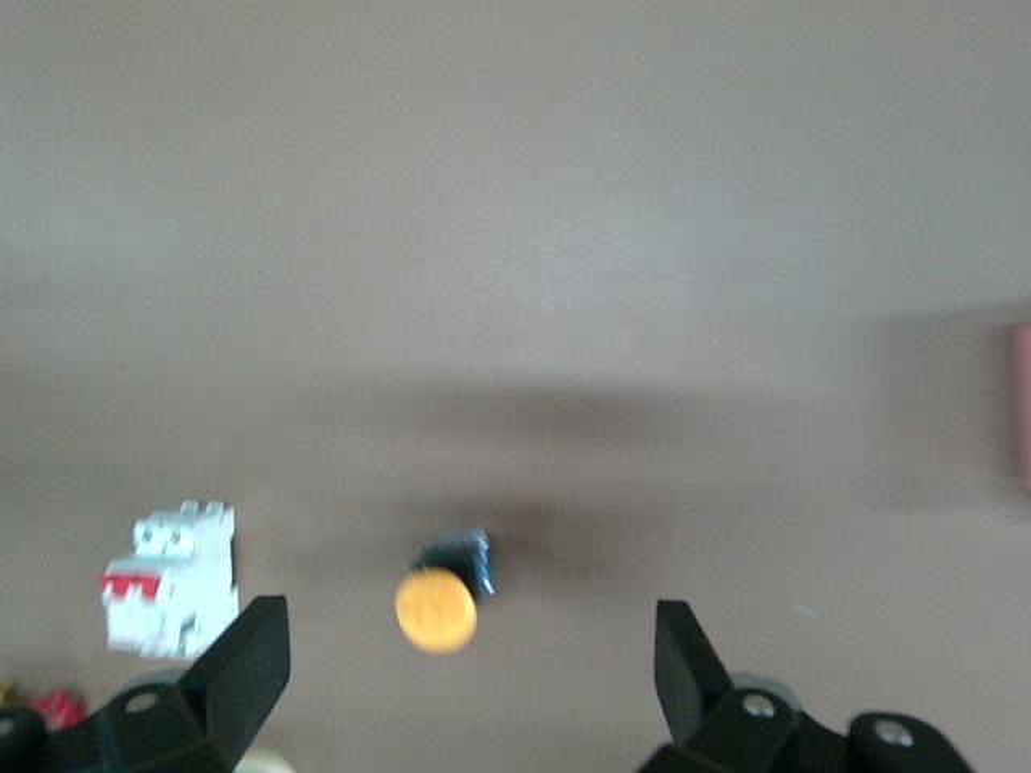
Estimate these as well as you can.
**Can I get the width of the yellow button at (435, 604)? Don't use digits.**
Thirty-nine millimetres.

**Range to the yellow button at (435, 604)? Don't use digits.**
Three hundred three millimetres.

